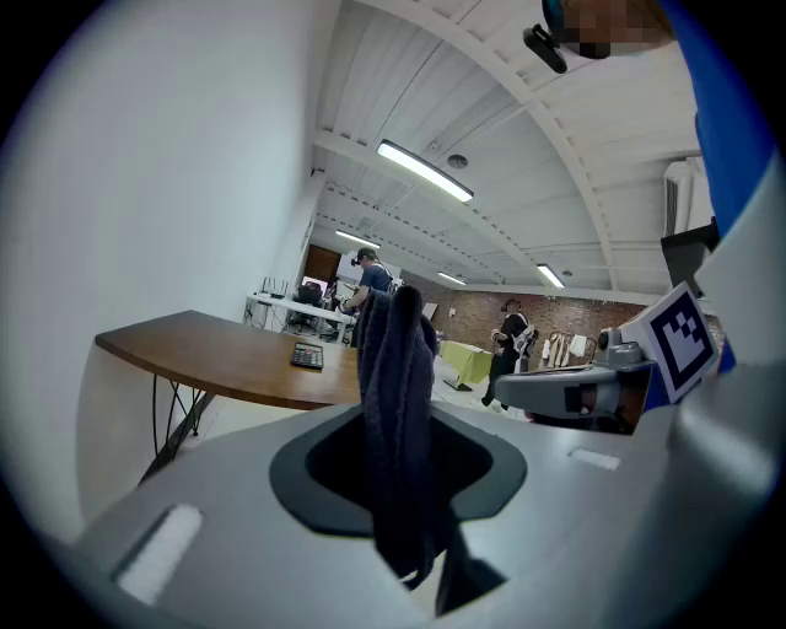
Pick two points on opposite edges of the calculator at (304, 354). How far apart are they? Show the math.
Actual size ≈ 11.5 cm
Edge pixels: (292, 353), (324, 358)
Size in pixels = √((324 − 292)² + (358 − 353)²) = 32 px
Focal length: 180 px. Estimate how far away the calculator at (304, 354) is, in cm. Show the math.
Depth = focal length × actual size / size in pixels = 180 × 11.5 / 32 = 64.7 cm
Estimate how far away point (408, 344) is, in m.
0.092
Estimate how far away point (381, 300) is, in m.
0.100
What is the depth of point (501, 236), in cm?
275.6
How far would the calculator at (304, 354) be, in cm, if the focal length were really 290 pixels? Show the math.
Depth = focal length × actual size / size in pixels = 290 × 11.5 / 32 = 104.2 cm
